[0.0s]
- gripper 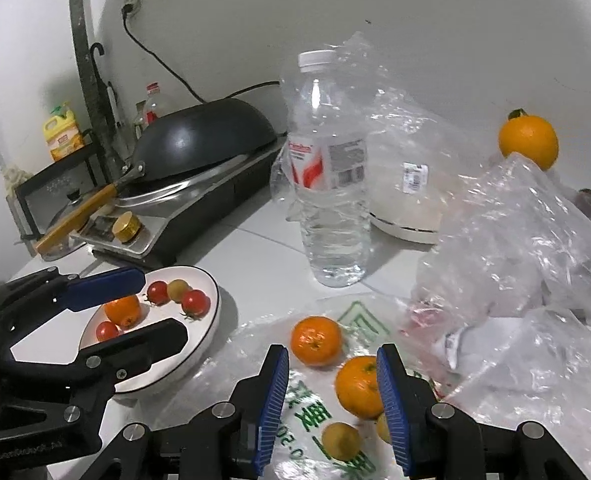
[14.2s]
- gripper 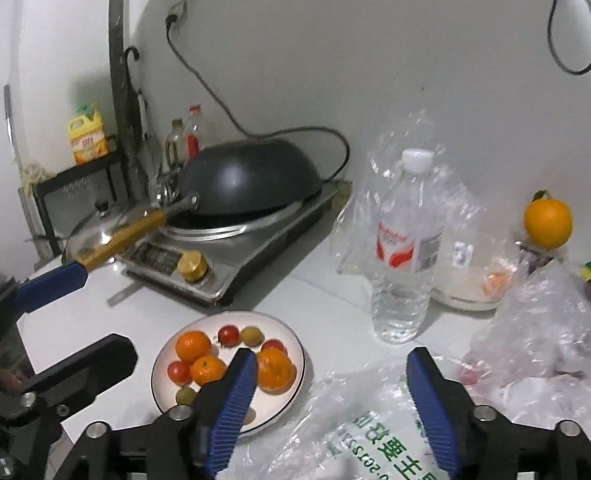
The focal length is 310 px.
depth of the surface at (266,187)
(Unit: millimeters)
525 mm
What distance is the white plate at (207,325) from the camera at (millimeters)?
374 mm
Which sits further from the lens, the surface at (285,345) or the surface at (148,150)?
the surface at (148,150)
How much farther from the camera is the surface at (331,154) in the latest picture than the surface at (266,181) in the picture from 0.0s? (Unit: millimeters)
94 mm
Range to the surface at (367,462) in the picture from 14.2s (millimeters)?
219 mm
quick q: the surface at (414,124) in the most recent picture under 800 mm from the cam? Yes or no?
yes
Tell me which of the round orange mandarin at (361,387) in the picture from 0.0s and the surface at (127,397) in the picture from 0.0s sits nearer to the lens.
the round orange mandarin at (361,387) in the picture from 0.0s
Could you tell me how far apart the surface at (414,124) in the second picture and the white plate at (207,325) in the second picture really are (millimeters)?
403 mm
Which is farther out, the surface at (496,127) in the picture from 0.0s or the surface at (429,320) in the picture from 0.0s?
the surface at (496,127) in the picture from 0.0s
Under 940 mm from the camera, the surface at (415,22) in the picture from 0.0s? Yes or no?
yes
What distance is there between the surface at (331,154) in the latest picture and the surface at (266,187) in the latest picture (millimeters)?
237 mm
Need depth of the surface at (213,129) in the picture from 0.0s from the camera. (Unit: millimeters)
489 mm
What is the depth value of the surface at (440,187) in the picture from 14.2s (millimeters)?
390 mm
